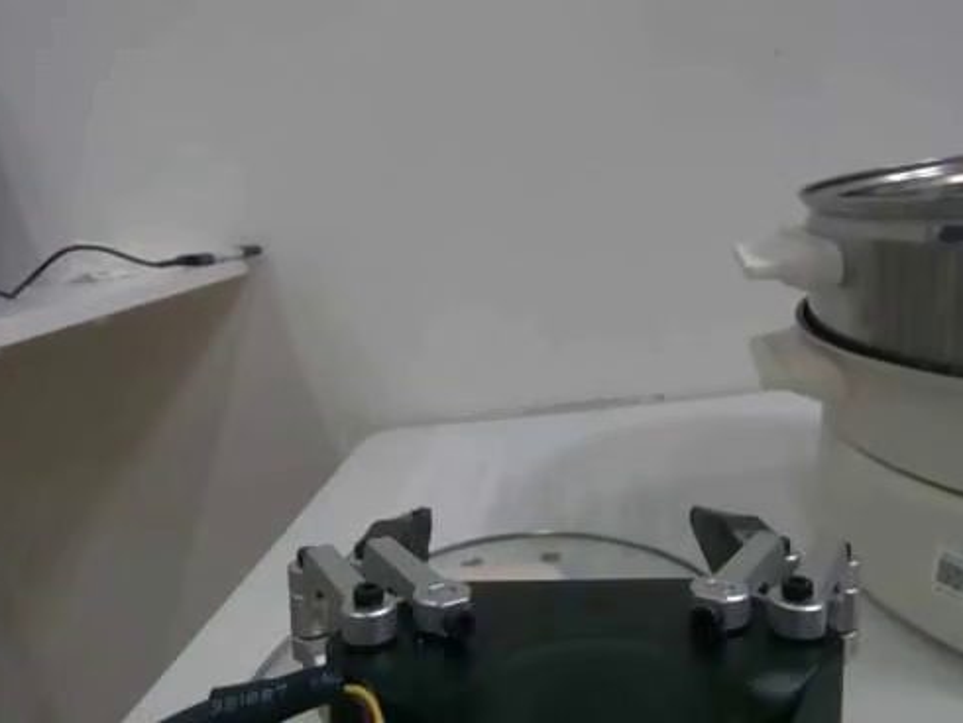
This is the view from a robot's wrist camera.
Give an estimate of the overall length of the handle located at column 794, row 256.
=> 5.2 centimetres
